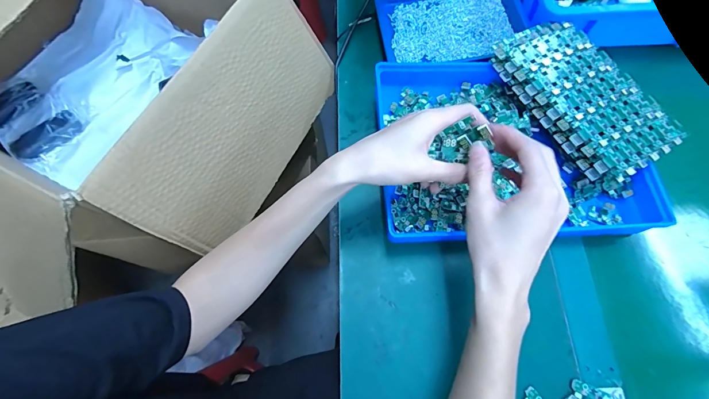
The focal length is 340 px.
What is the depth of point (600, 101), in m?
0.40
